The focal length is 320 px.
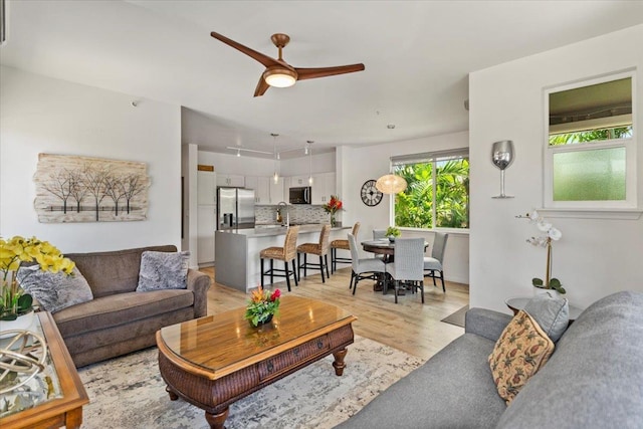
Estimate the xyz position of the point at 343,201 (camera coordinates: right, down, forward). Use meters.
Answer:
(0.49, -0.30, 7.28)

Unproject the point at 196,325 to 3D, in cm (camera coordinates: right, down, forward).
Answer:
(-91, 80, 233)

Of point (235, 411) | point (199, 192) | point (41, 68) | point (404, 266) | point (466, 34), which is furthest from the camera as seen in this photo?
point (199, 192)

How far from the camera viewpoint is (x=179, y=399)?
2.18 metres

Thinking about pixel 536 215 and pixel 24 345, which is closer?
pixel 24 345

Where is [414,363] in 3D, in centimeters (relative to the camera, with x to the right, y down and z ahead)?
(78, 125, 270)

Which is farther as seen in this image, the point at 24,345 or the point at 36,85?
the point at 36,85

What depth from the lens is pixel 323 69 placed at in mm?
2543

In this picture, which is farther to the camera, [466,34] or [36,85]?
[36,85]

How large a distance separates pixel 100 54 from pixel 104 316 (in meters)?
2.29

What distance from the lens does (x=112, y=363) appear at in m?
2.73

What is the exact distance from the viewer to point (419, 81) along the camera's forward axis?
11.5 feet

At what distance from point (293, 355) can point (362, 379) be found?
70 cm

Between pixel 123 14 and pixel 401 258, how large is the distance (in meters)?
3.82

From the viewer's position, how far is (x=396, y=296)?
4395 mm

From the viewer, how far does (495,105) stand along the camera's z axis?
315cm

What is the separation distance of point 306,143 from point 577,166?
4.86 metres

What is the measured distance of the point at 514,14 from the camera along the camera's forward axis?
7.47ft

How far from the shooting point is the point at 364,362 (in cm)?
271

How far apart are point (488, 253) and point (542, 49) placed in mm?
1906

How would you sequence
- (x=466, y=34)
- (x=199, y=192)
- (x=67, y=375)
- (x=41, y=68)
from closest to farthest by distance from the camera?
1. (x=67, y=375)
2. (x=466, y=34)
3. (x=41, y=68)
4. (x=199, y=192)

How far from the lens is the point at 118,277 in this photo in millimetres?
3301

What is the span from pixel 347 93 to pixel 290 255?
252cm
